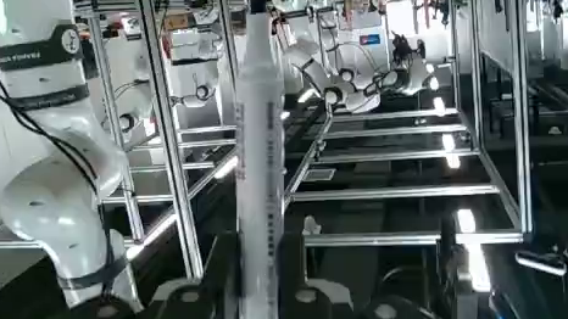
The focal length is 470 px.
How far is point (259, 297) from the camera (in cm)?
14.1
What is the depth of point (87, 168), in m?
0.709
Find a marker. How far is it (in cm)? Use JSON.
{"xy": [259, 84], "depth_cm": 13.4}
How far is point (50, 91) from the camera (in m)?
0.699
